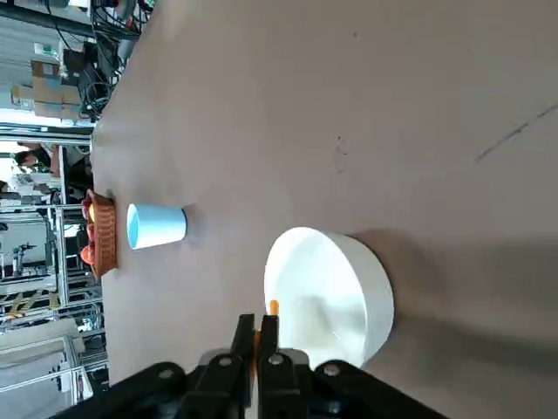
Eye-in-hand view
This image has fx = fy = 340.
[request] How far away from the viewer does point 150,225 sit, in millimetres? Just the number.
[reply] 537
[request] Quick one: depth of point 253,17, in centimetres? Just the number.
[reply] 38.3
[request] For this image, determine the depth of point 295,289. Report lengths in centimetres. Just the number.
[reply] 30.0
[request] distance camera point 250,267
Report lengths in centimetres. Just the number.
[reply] 41.7
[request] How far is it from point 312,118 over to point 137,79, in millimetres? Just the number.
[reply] 660
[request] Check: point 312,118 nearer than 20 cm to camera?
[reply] no
